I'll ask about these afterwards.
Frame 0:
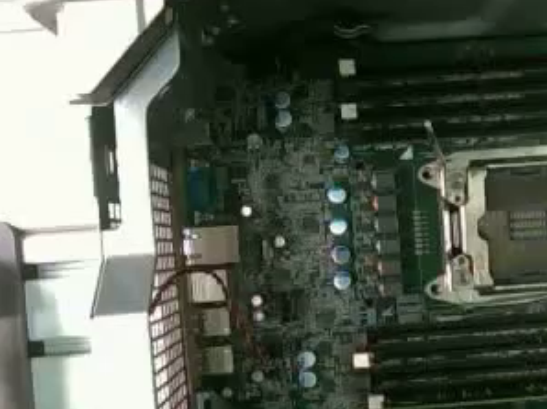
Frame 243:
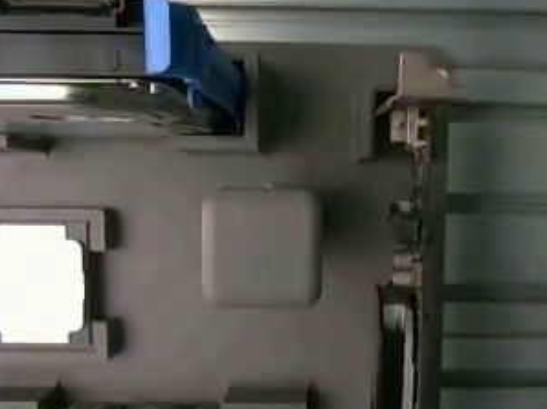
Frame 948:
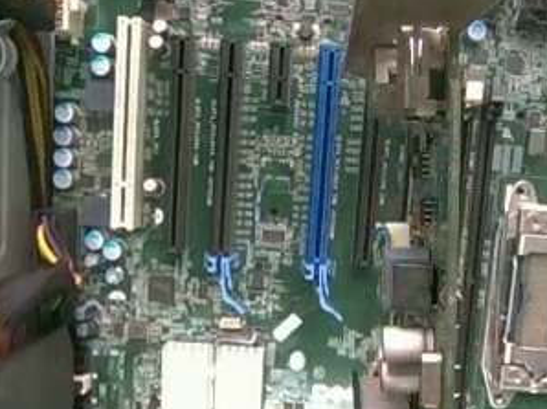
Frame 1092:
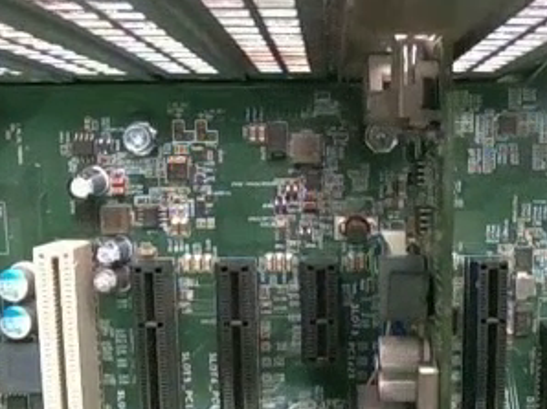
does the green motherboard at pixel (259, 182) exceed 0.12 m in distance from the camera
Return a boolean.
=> True
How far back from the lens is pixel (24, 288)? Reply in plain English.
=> About 0.178 m.
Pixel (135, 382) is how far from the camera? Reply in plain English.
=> 0.183 m from the camera.
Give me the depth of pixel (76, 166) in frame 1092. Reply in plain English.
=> Its depth is about 0.183 m.
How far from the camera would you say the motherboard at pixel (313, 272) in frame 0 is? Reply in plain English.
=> The depth is 0.348 m.
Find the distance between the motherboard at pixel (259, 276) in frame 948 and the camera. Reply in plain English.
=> I'd estimate 0.316 m.
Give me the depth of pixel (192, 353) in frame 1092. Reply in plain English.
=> Approximately 0.182 m.
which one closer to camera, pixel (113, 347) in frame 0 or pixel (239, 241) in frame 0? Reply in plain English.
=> Pixel (113, 347) in frame 0 sits closer.
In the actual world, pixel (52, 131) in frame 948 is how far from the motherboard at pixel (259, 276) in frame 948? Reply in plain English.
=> Roughly 0.106 m.
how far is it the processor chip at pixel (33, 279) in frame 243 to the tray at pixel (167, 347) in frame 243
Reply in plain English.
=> They're about 0.062 m apart.
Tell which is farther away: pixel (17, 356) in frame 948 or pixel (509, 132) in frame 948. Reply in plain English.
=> Pixel (509, 132) in frame 948, by depth.
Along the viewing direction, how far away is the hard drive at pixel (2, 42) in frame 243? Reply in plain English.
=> The depth is 0.168 m.
